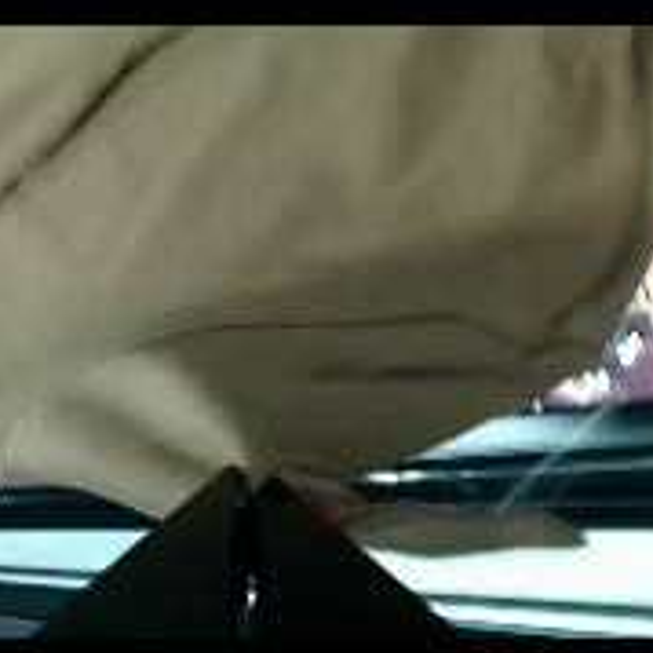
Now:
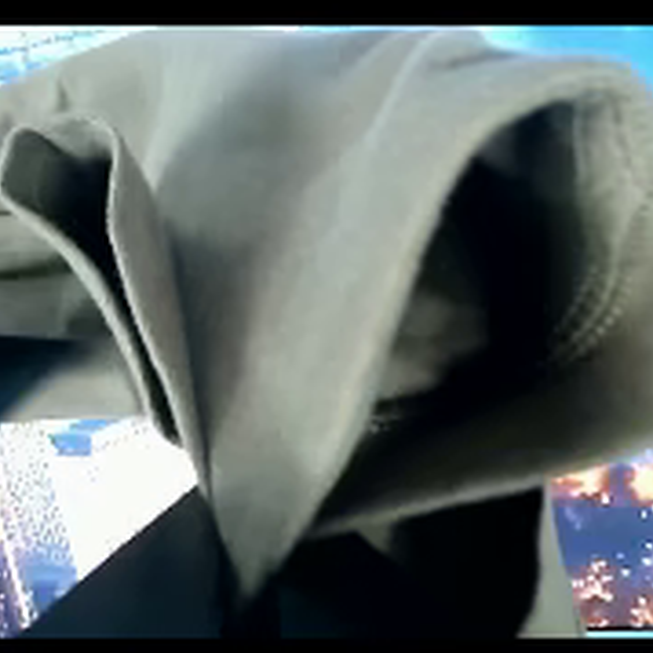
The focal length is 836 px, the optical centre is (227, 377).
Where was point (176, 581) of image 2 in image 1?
on the gripper
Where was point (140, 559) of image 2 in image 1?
on the gripper
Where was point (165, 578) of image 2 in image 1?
on the gripper
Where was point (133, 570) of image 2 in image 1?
on the gripper
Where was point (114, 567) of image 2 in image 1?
on the gripper
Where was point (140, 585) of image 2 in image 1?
on the gripper
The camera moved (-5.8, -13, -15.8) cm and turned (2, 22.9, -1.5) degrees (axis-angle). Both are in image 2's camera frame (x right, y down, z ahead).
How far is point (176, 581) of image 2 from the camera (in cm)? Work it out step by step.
Match in image 1: it moves with the camera, so can't triangulate
Depth ~ 13.4 cm
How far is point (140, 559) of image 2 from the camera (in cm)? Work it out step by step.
Match in image 1: it moves with the camera, so can't triangulate
Depth ~ 14.1 cm
